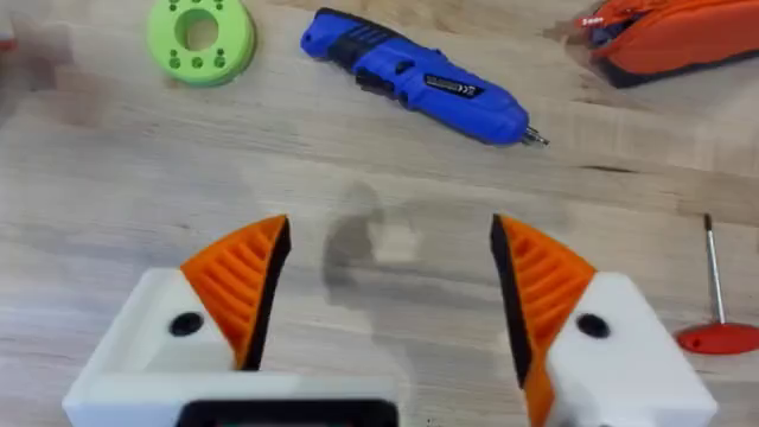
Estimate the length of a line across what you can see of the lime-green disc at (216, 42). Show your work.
Actual size ≈ 8.9 cm
Endpoints: (148, 42), (255, 42)
Apparent size = 255 - 148 = 107 px
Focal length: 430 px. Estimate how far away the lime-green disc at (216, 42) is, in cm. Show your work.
Distance = focal length · actual size / apparent size = 430 · 8.9 / 107 = 35.8 cm
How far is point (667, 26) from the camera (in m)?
0.326
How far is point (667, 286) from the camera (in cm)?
40.2
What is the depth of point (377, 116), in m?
0.397
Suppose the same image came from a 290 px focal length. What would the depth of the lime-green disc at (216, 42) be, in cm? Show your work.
Distance = focal length · actual size / apparent size = 290 · 8.9 / 107 = 24.1 cm
